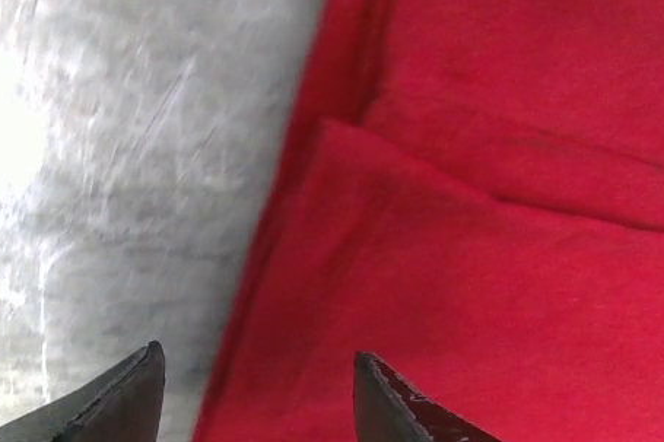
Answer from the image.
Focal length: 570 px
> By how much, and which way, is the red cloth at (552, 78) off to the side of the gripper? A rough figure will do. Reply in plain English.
Just about 71 millimeters to the right.
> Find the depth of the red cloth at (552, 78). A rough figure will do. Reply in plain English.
The depth is 136 millimeters.
